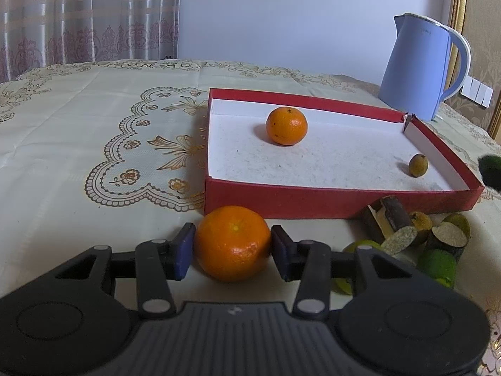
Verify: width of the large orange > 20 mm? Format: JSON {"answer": true}
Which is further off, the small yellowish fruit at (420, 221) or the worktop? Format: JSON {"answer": "worktop"}
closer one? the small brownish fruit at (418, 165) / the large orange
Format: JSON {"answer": "large orange"}
